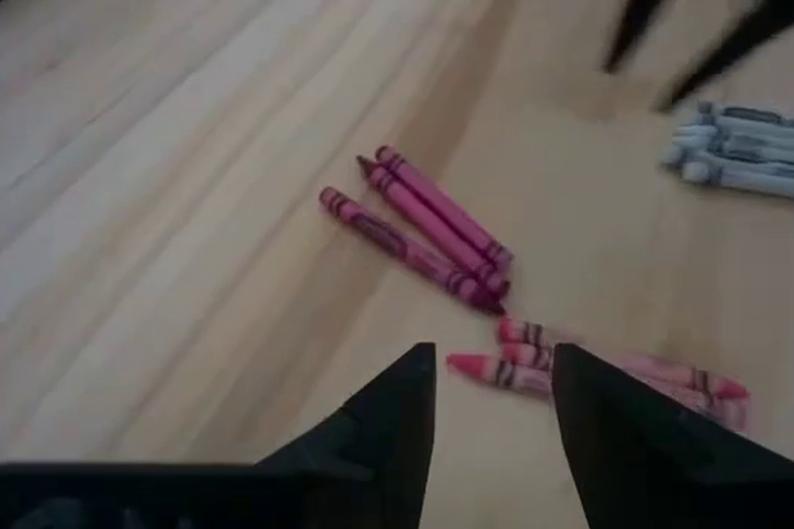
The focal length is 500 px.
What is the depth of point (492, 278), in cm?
19.4
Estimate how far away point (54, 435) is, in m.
0.163
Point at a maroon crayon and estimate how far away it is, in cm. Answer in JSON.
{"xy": [383, 179], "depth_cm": 21.8}
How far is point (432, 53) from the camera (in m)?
0.271
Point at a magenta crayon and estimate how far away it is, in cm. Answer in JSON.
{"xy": [421, 259], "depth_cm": 19.8}
